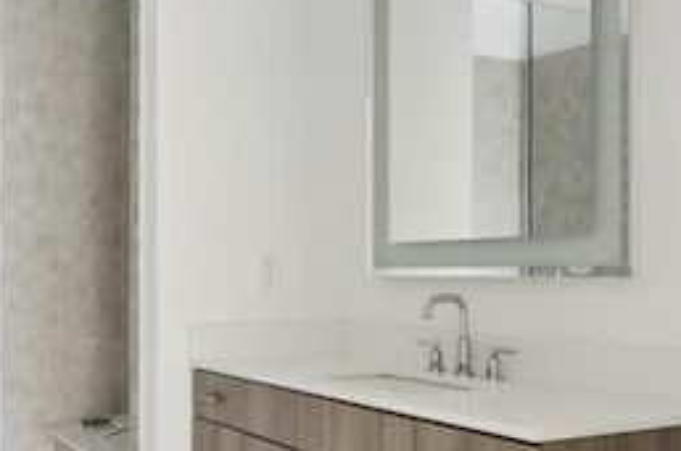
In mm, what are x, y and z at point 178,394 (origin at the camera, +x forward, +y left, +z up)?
(2504, 509, -525)

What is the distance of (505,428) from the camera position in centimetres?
152

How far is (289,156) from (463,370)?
3.18ft

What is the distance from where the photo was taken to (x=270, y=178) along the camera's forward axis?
2.78 m

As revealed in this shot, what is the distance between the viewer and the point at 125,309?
3.09 meters

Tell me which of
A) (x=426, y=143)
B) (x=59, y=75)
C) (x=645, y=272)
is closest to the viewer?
(x=645, y=272)

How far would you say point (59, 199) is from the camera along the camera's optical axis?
3.06 metres

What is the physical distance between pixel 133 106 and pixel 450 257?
1117 millimetres

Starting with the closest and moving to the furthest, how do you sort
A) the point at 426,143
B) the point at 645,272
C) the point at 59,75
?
the point at 645,272, the point at 426,143, the point at 59,75

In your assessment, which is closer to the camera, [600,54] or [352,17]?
[600,54]

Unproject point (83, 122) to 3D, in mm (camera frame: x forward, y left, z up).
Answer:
(3145, 1015, 405)

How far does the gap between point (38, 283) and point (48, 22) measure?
40.1 inches

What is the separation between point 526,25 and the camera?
2.23 m

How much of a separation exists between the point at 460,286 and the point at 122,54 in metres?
1.62

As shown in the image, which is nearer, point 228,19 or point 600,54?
point 600,54

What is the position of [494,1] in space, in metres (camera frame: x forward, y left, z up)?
(2.32, -0.39, 0.59)

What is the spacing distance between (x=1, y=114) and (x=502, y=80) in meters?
1.78

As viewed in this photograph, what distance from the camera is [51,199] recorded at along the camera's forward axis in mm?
3040

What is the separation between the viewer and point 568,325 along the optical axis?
2103 millimetres

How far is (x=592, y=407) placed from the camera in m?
1.77

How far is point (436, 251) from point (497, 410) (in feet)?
2.74

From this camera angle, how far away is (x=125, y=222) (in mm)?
3181

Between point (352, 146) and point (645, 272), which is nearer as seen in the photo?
point (645, 272)
